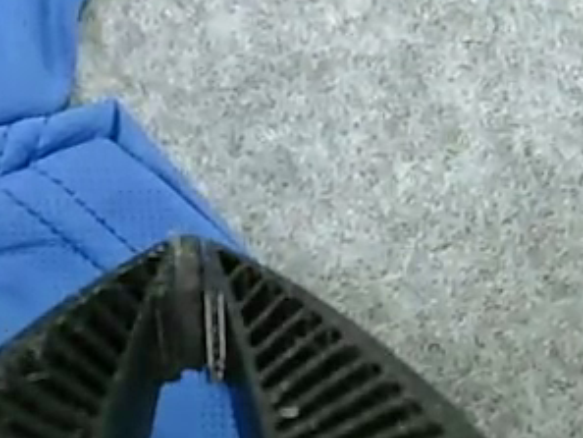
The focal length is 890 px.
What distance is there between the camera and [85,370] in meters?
0.105

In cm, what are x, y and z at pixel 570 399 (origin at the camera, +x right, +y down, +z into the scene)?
(5.3, 3.4, 18.1)

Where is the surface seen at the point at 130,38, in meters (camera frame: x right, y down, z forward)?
(-0.031, -0.034, 0.165)

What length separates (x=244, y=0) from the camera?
0.171 meters

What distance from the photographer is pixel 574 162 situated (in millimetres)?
185

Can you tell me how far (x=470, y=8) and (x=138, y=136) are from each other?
0.073m

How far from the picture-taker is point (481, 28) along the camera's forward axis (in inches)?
7.16

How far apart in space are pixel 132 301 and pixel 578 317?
100 mm

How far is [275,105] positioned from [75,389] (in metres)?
0.084

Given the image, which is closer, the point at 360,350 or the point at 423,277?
the point at 360,350

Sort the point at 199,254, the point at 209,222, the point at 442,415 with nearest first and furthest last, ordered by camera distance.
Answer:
the point at 442,415 < the point at 199,254 < the point at 209,222

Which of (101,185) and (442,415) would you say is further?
(101,185)

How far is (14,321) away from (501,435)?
9.3 centimetres

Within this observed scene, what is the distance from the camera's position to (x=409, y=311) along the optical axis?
17.6 cm

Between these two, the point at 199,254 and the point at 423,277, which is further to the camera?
the point at 423,277

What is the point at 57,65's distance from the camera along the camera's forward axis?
15.4 centimetres

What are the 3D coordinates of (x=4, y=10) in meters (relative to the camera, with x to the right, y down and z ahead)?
(-0.050, -0.036, 0.150)

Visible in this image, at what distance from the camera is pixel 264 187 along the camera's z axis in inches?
6.70

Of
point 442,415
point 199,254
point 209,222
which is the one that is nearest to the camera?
point 442,415

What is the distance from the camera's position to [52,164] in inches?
5.86

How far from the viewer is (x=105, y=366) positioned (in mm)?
108

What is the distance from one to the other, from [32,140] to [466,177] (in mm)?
84
